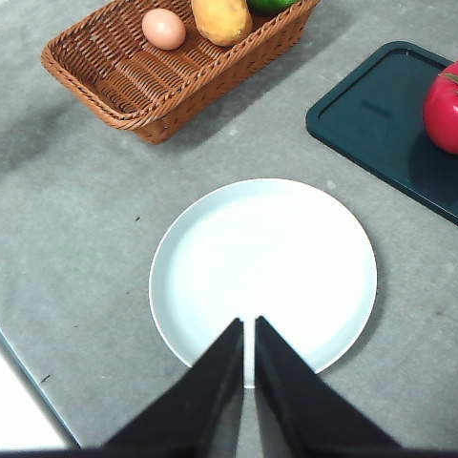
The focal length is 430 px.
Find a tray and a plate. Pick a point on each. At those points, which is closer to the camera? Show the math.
Tray: pixel (383, 114), depth ≈ 43.7 cm
Plate: pixel (263, 273), depth ≈ 36.6 cm
Depths: 36.6 < 43.7
Closer to the camera: plate
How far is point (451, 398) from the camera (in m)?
0.301
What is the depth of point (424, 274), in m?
0.349
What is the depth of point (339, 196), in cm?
39.9
